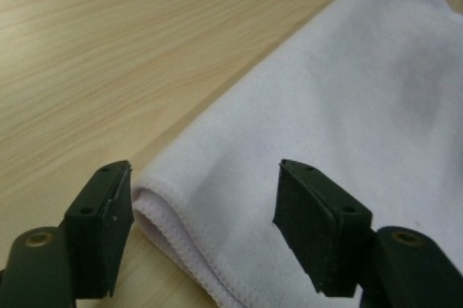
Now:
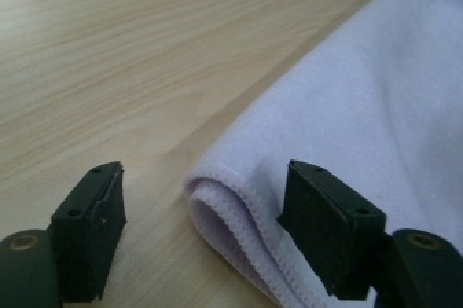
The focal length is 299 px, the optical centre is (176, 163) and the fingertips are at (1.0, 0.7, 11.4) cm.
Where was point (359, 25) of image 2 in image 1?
[310, 32]
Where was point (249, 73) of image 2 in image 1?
[207, 86]
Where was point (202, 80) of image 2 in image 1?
[161, 97]
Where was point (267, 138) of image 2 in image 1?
[202, 144]
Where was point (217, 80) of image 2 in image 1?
[175, 96]
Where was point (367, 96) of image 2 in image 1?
[311, 99]
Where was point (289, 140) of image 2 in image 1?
[228, 144]
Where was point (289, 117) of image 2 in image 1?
[229, 122]
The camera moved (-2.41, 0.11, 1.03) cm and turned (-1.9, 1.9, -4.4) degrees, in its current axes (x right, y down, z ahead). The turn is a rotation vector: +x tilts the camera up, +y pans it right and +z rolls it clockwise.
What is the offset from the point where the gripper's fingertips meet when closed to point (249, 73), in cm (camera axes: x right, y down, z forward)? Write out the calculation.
Same point in image 1: (207, 86)
Lens distortion: small
Corrected for the turn = (207, 86) rotated by (1.9, -1.9, 4.4) degrees = (203, 78)
Disparity in x = 203 − 249 = -46 px
Pixels from centre = 203 − 176 = 27 px
Depth = (focal length × move right − pixels from centre × move ahead) / disparity = (299 × (-2.41) − 27 × 1.03) / (-46) = (-720.59 − 27.81) / (-46) = -748.4 / (-46) = 16.3 cm
Right of the camera = (x − centre x) × depth / focal length = (249 − 176) × 16.3 / 299 = 4.0 cm
Down from the camera = (y − centre y) × depth / focal length = (73 − 163) × 16.3 / 299 = -4.9 cm
From the fingertips = (right, down, depth) − fingertips = (4.0, -4.9, 16.3) − (1.0, 0.7, 11.4) = (3.0, -5.6, 4.9) cm
Is that point where the fingertips would close? no
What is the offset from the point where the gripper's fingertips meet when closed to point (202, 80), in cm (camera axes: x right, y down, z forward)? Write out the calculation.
Same point in image 1: (161, 97)
Lens distortion: small
Corrected for the turn = (161, 97) rotated by (1.9, -1.9, 4.4) degrees = (156, 85)
Disparity in x = 156 − 202 = -46 px
Pixels from centre = 156 − 176 = -20 px
Depth = (focal length × move right − pixels from centre × move ahead) / disparity = (299 × (-2.41) − (-20) × 1.03) / (-46) = (-720.59 − (-20.6)) / (-46) = -699.99 / (-46) = 15.2 cm
Right of the camera = (x − centre x) × depth / focal length = (202 − 176) × 15.2 / 299 = 1.3 cm
Down from the camera = (y − centre y) × depth / focal length = (80 − 163) × 15.2 / 299 = -4.2 cm
From the fingertips = (right, down, depth) − fingertips = (1.3, -4.2, 15.2) − (1.0, 0.7, 11.4) = (0.3, -4.9, 3.8) cm
Is that point where the fingertips would close? no
